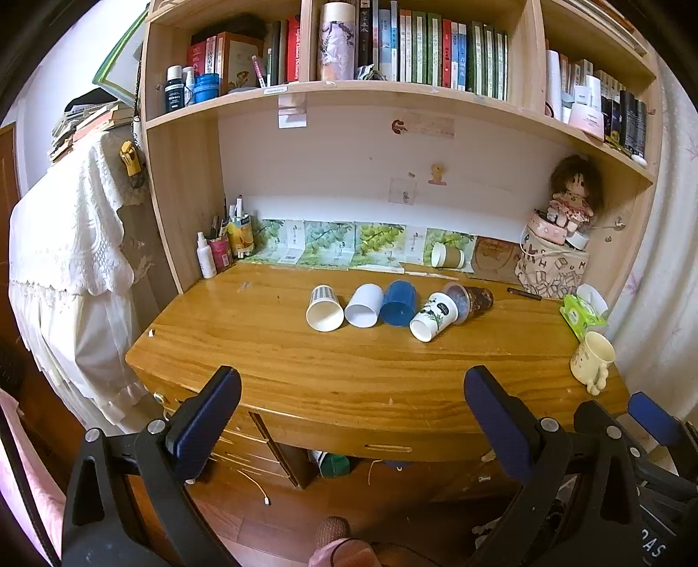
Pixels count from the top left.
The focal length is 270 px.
- the blue cup located at (398, 309) depth value: 53.4 centimetres
- max dimension of the plain white cup located at (362, 312): 9.6 centimetres
- the blue cup located at (398, 309) measured width: 6.8 centimetres
- the plain white cup located at (362, 312)_width: 6.1 centimetres
